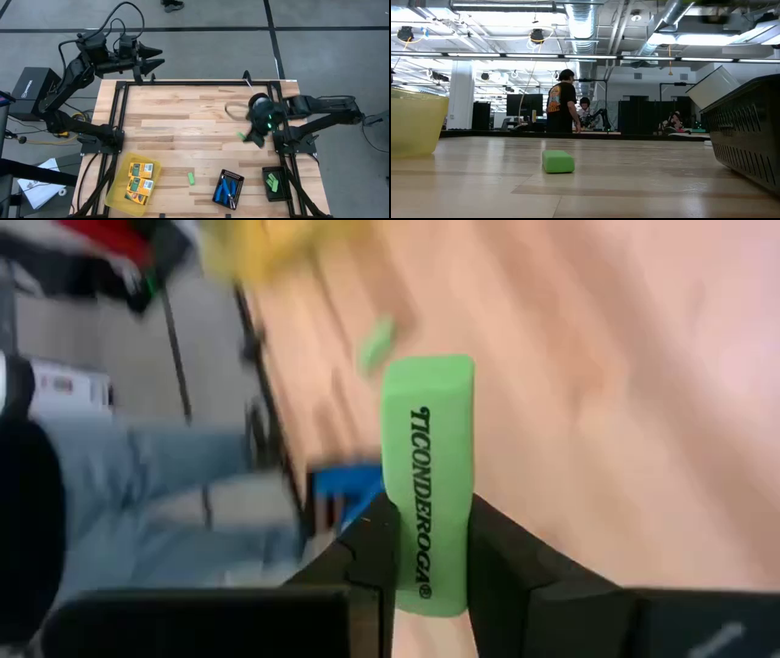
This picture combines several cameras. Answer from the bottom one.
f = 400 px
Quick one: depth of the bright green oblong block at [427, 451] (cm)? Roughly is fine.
9 cm
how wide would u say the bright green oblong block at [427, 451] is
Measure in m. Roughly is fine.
0.02 m
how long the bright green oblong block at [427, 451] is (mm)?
62 mm
